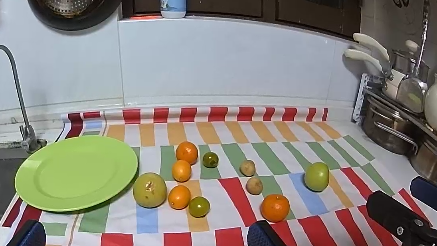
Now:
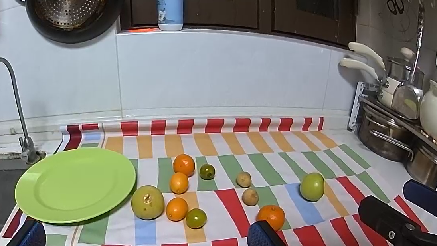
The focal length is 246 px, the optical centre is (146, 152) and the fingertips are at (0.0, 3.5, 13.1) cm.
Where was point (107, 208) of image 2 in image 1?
[108, 196]
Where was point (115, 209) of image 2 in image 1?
[116, 197]
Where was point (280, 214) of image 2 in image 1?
[285, 203]
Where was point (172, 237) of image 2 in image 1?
[174, 225]
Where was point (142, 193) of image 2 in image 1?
[144, 180]
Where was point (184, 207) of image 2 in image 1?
[187, 195]
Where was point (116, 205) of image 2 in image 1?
[117, 193]
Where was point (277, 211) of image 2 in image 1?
[281, 201]
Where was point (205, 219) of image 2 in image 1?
[208, 208]
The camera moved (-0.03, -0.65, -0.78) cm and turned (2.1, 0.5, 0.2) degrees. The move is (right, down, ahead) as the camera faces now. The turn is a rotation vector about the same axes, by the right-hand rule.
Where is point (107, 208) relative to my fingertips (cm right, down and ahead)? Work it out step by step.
Match in image 1: (108, 196)
Lens distortion: small
Corrected for the turn = (108, 196) rotated by (-2.1, -0.5, -0.2) degrees = (106, 206)
Parallax in y = 206 - 208 = -2 px, too small to triangulate
Depth by eye ≈ 35.4 cm
Right of the camera ≈ -5.8 cm
Down from the camera ≈ 8.3 cm
Offset = (right, down, depth) - fingertips = (-5.8, 8.3, 35.4) - (0.0, 3.5, 13.1) = (-5.8, 4.8, 22.3) cm
Is that point where the fingertips would close? no
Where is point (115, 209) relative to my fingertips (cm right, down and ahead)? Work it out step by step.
Match in image 1: (116, 197)
Lens distortion: small
Corrected for the turn = (116, 197) rotated by (-2.1, -0.5, -0.2) degrees = (114, 207)
Parallax in y = 207 - 209 = -2 px, too small to triangulate
Depth by eye ≈ 37.7 cm
Right of the camera ≈ -4.9 cm
Down from the camera ≈ 9.0 cm
Offset = (right, down, depth) - fingertips = (-4.9, 9.0, 37.7) - (0.0, 3.5, 13.1) = (-4.9, 5.5, 24.6) cm
Is that point where the fingertips would close? no
